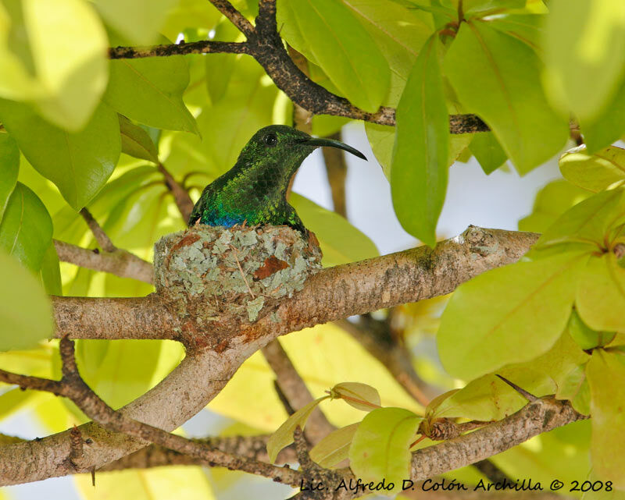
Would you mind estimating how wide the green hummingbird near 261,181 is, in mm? 44
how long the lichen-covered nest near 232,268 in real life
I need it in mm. 59
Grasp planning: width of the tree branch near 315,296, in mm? 16
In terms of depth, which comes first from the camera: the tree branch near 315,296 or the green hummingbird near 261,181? tree branch
